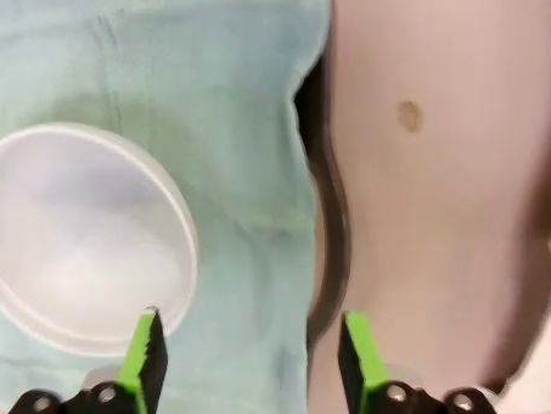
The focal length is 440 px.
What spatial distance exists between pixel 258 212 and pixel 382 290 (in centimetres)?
8.9

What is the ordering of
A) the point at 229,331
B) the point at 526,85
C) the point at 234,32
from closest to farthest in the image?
the point at 234,32, the point at 526,85, the point at 229,331

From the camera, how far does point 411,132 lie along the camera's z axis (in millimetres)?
210

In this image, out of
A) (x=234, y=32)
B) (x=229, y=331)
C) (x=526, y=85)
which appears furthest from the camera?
(x=229, y=331)

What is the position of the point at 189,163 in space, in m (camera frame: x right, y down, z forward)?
(-0.041, -0.021, 0.209)

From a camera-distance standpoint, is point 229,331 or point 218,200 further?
point 229,331

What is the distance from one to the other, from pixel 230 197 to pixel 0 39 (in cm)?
14.4

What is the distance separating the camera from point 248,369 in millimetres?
258

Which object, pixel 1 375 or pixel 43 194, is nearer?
pixel 43 194

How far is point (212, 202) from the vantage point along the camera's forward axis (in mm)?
217

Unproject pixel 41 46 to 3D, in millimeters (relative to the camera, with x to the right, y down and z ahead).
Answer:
(-112, -78, 184)

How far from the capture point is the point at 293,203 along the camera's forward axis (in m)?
0.211

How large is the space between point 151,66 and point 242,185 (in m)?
0.071

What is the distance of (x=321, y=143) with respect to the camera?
186 mm

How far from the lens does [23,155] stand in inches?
7.08

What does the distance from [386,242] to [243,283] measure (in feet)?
0.264

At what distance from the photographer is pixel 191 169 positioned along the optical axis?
8.27 inches

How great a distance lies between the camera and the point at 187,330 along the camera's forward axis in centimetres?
25.5

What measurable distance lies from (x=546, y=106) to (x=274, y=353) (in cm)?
20.6

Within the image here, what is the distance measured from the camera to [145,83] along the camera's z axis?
19.2 centimetres

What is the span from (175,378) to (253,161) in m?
0.154

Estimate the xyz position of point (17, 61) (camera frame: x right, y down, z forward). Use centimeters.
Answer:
(-12.8, -7.4, 18.7)
